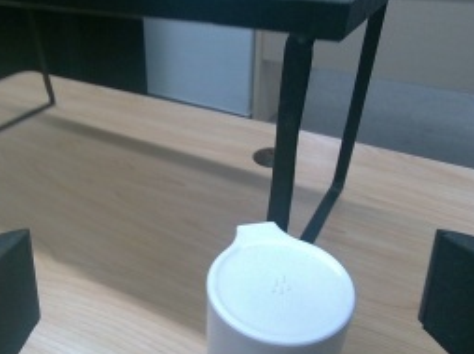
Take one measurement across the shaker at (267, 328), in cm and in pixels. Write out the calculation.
Real span ≈ 6.5 cm
Edges: (209, 328), (346, 328)
Span in the image = 346 − 209 = 137 px
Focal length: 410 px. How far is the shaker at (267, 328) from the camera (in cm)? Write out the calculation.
Depth = focal length × real span / span in the image = 410 × 6.5 / 137 = 19.5 cm
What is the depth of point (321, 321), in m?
0.191
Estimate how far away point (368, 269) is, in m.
0.434
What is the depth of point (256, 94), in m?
1.987
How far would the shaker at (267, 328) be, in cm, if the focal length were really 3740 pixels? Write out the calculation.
Depth = focal length × real span / span in the image = 3740 × 6.5 / 137 = 177.4 cm
